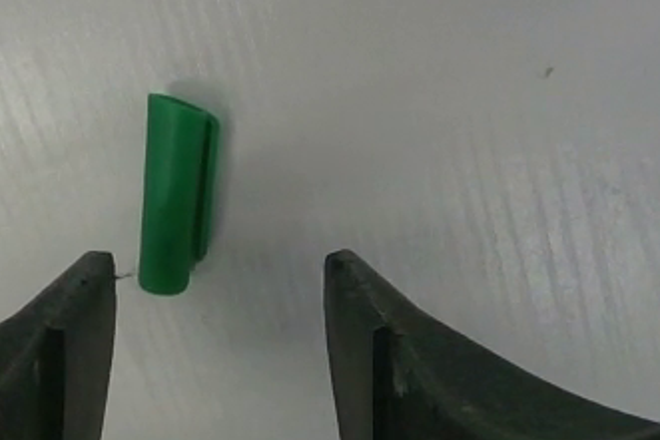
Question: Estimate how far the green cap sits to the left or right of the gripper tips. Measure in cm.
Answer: left 0.7

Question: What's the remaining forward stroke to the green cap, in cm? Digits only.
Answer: 2.3

